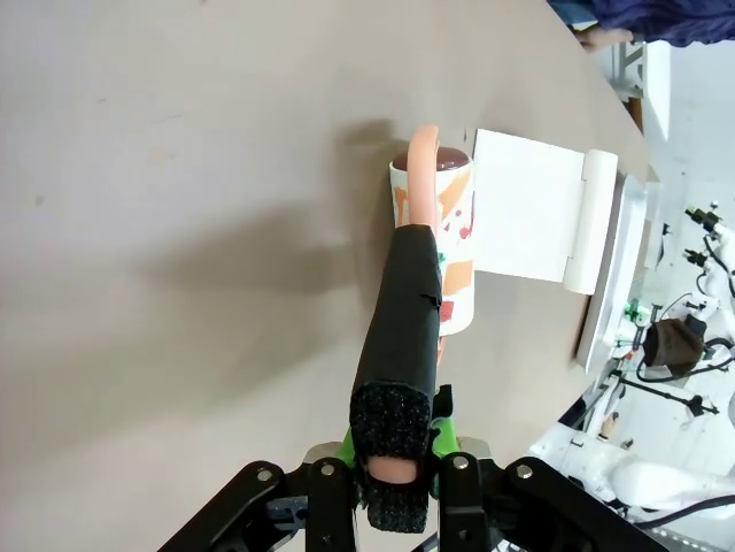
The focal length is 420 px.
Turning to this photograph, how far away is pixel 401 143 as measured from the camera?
0.753 feet

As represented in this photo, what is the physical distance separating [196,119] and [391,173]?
4.21 inches

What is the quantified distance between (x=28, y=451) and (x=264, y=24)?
0.207 meters

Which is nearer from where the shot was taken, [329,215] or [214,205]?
[214,205]

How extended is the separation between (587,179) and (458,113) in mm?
107

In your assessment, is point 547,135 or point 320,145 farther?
point 547,135

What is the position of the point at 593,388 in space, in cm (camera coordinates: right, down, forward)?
(116.9, 54.8, 190.3)

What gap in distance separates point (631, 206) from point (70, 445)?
3.158ft

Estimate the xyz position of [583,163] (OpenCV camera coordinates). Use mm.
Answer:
(160, -88, 272)

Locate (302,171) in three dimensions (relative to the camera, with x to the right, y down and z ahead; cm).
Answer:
(-3.0, -5.1, 18.9)

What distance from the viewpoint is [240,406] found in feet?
0.646

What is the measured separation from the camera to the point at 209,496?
0.195 metres

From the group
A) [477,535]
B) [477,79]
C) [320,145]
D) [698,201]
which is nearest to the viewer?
[477,535]

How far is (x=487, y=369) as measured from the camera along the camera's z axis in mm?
395

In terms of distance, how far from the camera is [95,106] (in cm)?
11.7

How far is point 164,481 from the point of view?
17.3 cm

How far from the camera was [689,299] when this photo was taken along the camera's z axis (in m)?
0.834

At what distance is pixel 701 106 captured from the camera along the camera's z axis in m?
2.571

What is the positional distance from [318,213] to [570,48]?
37.6 cm

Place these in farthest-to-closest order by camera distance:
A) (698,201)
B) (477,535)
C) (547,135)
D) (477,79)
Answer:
(698,201) > (547,135) > (477,79) > (477,535)

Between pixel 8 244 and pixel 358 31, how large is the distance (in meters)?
0.185

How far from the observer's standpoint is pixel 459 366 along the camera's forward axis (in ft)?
1.144

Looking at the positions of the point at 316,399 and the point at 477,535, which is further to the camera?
the point at 316,399
